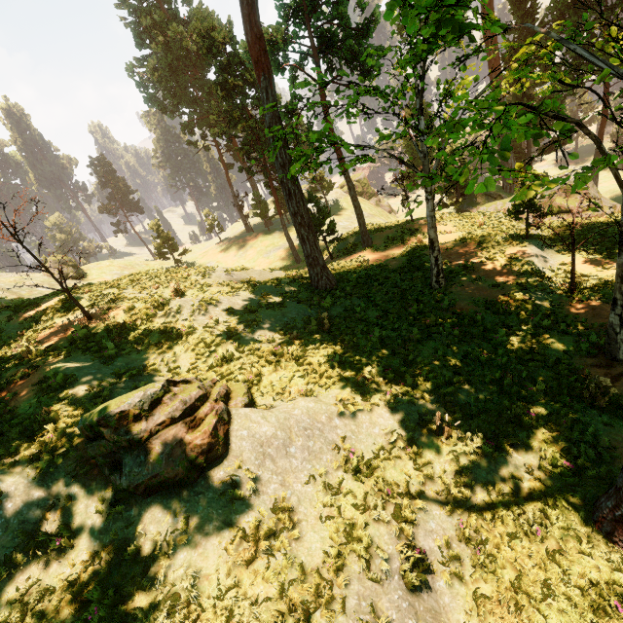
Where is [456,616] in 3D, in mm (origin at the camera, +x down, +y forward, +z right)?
(5515, 5629, 2612)

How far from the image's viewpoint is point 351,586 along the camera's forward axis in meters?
5.29

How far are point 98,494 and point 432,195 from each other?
13938mm

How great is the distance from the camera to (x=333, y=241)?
1070 inches

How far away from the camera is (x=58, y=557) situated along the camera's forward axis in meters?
5.98

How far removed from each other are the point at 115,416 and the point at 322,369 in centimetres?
565

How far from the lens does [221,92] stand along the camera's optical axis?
28812 mm

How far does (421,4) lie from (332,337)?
9.26 m

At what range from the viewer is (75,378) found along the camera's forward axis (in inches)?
369

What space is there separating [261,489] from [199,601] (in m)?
1.96

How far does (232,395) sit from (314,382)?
2478 millimetres

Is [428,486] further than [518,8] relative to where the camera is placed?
No

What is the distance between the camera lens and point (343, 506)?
662cm

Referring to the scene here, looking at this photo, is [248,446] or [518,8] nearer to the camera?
[248,446]

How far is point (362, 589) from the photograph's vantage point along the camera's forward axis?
17.4 ft

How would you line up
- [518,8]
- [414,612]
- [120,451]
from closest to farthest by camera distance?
1. [414,612]
2. [120,451]
3. [518,8]

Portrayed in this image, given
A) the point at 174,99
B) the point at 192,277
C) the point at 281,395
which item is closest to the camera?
the point at 281,395

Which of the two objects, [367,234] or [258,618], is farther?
[367,234]

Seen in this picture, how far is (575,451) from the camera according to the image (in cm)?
707

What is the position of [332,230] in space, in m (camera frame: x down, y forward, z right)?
(-7.37, 28.25, 1.90)

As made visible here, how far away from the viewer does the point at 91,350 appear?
11.2 m

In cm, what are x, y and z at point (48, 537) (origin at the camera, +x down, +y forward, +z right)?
(434, 598, -505)

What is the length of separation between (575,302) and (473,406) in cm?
751
